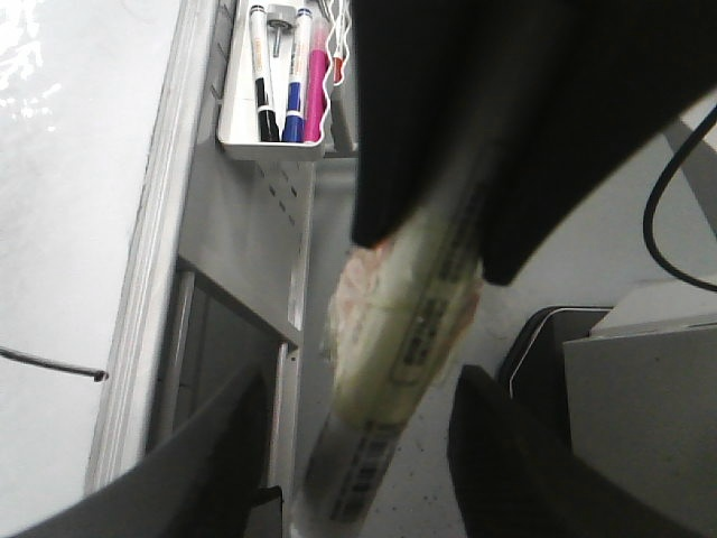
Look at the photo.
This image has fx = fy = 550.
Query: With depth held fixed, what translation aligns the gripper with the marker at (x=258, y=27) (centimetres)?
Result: left: 8.2 / up: 8.1
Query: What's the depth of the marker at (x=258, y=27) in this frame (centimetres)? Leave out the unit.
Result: 48.7
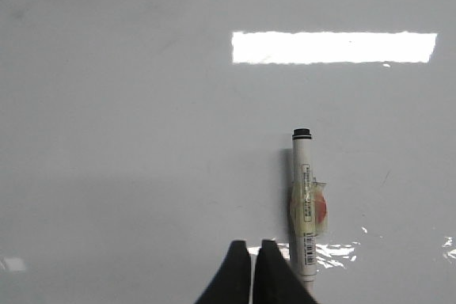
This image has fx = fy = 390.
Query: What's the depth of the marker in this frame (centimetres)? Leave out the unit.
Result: 30.3
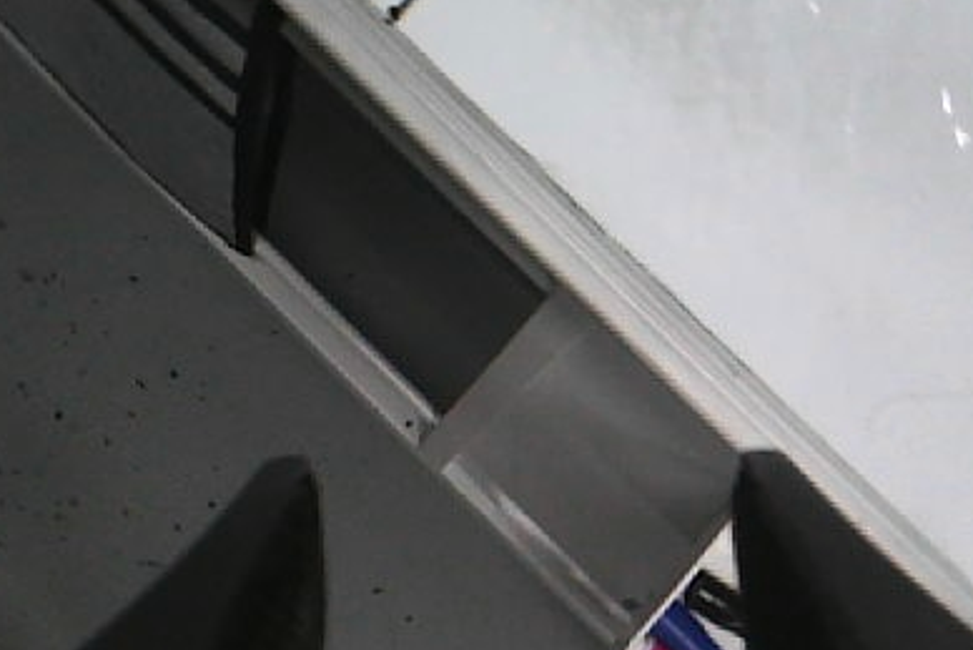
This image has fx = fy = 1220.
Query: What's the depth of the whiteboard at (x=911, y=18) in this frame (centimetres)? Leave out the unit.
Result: 30.1
